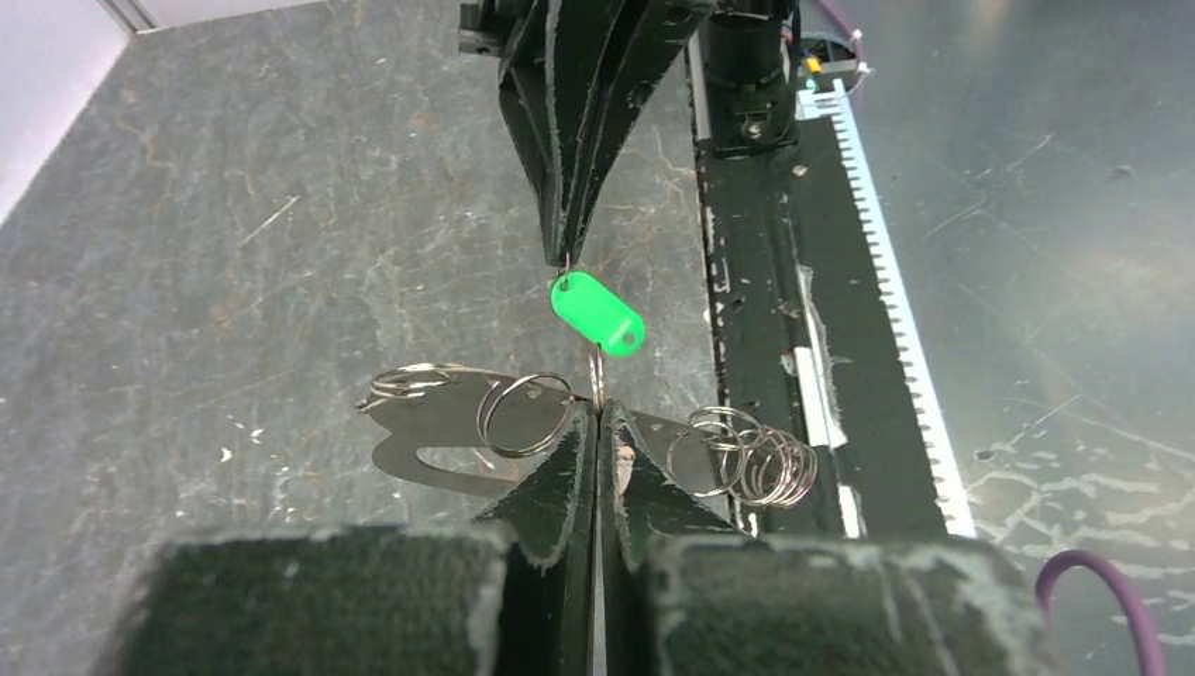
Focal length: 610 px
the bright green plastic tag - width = 2.2 cm
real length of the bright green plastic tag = 4.8 cm
